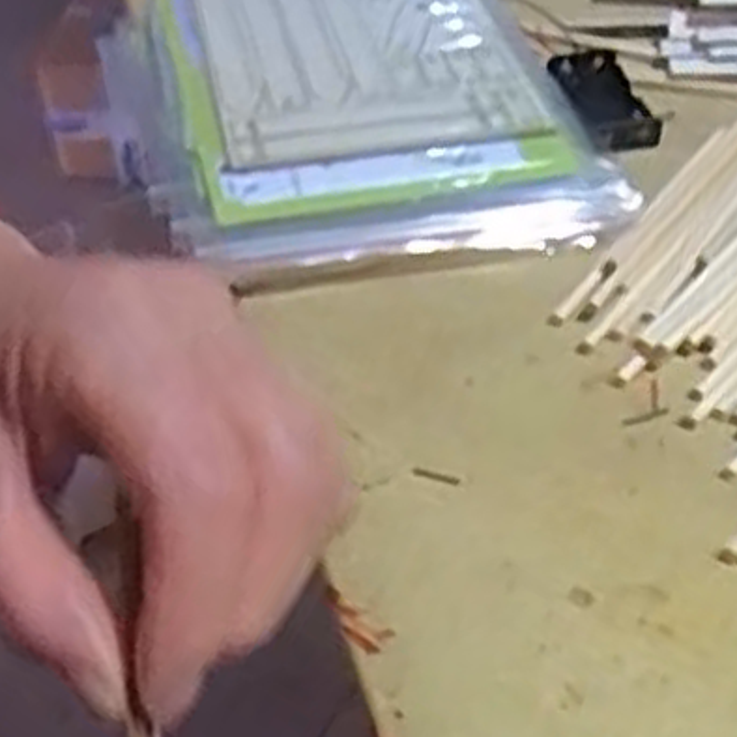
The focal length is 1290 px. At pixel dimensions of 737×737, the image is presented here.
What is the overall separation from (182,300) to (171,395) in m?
0.03

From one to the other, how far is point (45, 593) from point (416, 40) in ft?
1.26

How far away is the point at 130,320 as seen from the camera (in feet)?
0.82

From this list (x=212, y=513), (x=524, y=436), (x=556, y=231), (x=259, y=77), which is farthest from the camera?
(x=259, y=77)

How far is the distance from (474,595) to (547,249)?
161 millimetres

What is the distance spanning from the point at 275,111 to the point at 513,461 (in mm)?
193

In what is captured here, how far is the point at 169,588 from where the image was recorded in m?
0.23

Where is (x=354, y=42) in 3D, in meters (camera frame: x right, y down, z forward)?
(-0.006, -0.143, 0.576)

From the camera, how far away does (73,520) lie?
1287 millimetres

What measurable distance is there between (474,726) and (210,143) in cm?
26.6

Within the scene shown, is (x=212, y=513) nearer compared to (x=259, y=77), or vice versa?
(x=212, y=513)

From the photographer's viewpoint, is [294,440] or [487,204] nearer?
[294,440]

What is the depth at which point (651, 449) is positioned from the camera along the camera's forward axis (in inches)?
16.13

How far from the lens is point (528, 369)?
43.9 cm

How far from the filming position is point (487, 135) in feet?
1.69

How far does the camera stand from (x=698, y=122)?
21.66 inches

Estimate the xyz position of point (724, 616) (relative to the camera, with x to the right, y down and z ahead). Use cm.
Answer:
(9.9, 6.9, 35.7)

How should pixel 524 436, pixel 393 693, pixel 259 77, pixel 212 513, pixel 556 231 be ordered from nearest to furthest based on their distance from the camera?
pixel 212 513
pixel 393 693
pixel 524 436
pixel 556 231
pixel 259 77

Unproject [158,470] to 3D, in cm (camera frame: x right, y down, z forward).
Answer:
(-3.8, 1.8, 23.3)

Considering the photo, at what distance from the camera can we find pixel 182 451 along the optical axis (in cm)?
23.5

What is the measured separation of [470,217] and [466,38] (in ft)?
0.41

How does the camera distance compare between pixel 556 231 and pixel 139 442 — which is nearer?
pixel 139 442

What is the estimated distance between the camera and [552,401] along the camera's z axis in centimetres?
42.8
